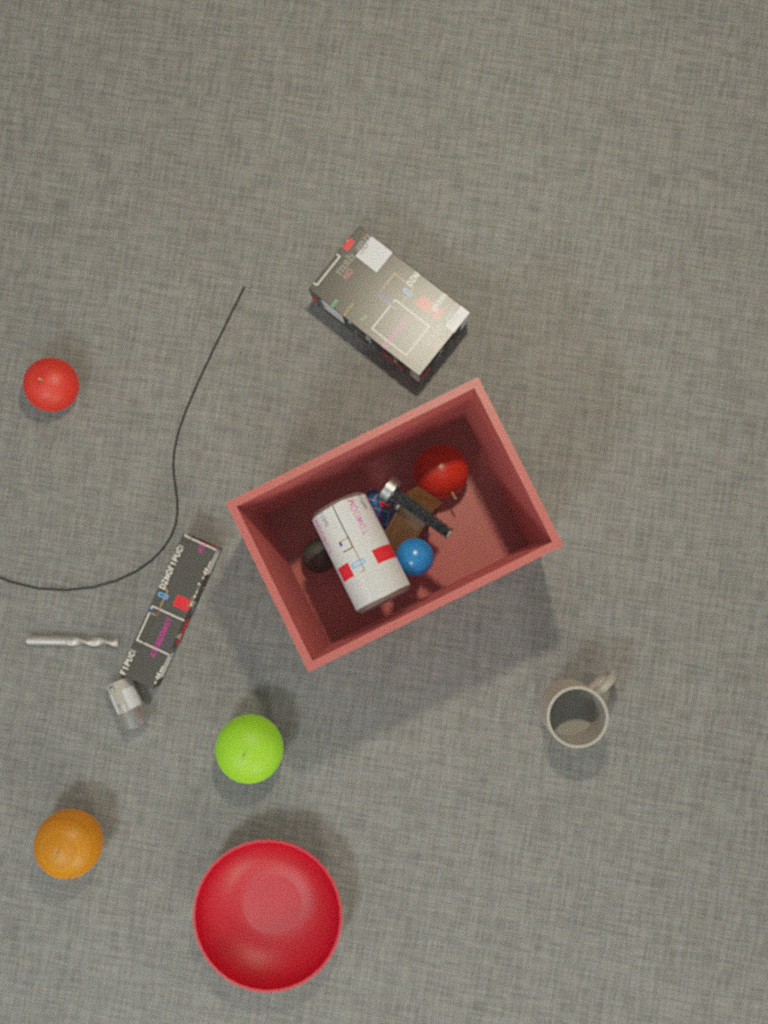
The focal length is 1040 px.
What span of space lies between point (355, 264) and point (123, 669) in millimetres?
574

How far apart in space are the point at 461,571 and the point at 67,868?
0.596 meters

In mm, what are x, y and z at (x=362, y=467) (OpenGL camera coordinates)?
(-27, 57, -1328)

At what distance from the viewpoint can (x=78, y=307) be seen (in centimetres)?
135.1

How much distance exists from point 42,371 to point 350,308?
0.387m

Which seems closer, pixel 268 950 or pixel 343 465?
pixel 343 465

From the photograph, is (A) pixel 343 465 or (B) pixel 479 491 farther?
(B) pixel 479 491

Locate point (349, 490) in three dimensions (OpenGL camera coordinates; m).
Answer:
(-0.044, 0.027, -1.327)

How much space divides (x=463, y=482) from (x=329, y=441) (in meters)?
0.184

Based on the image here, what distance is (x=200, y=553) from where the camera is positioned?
4.235ft

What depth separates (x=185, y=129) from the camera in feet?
4.454

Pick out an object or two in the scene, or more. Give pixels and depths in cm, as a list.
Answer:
- box [171,611]: 128.9 cm
- mug [576,710]: 130.5 cm

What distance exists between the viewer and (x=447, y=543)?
4.332 feet

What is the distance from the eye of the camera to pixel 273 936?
1.303 m

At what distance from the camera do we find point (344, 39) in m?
1.357

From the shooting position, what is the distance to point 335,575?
1.323m

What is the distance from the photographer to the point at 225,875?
51.06 inches
